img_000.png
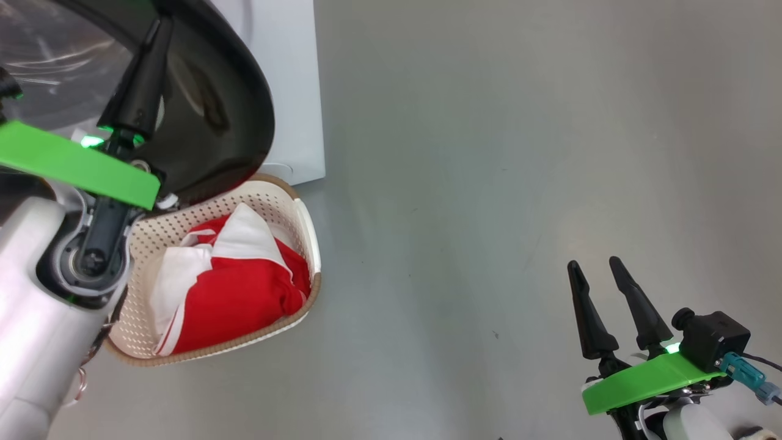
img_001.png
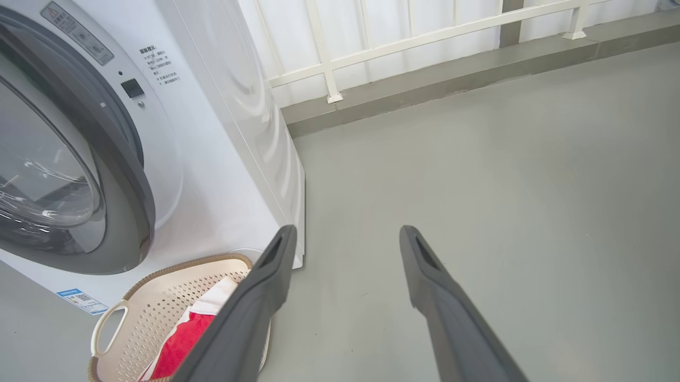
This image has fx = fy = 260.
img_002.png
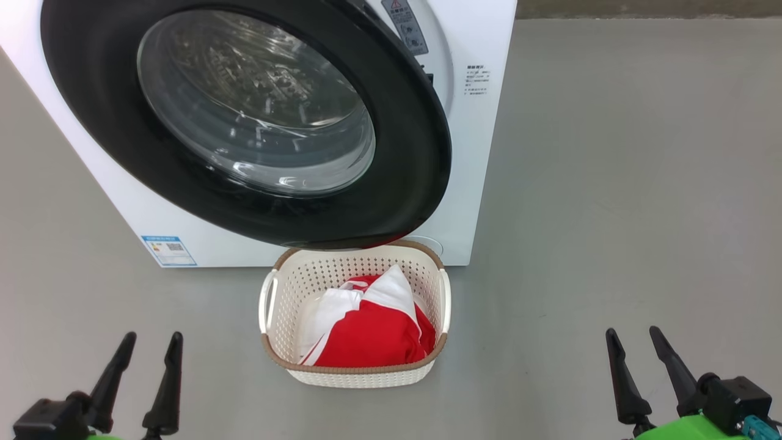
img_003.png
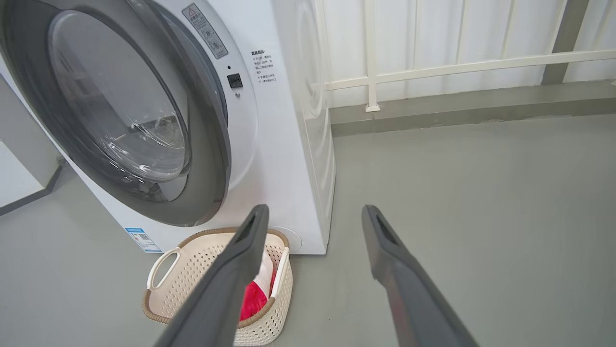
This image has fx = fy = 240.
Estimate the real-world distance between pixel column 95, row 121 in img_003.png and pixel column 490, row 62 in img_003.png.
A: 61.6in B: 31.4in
A: 61.6in
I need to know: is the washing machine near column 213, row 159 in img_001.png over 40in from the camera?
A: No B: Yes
A: No
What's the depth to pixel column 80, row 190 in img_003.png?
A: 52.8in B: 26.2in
A: 52.8in
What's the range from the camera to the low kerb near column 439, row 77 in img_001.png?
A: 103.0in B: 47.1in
B: 47.1in
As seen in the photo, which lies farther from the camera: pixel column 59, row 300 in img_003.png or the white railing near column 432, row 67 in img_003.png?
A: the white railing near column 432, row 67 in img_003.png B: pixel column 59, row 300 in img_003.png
A: the white railing near column 432, row 67 in img_003.png
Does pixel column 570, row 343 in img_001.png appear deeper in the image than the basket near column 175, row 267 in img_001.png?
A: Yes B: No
B: No
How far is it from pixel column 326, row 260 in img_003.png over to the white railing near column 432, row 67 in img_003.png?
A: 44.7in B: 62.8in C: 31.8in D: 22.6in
A: 44.7in
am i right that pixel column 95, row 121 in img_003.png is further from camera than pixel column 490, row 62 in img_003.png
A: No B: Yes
A: No
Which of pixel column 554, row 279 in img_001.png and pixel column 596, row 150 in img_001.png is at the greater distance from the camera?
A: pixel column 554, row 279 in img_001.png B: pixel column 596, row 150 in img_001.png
B: pixel column 596, row 150 in img_001.png
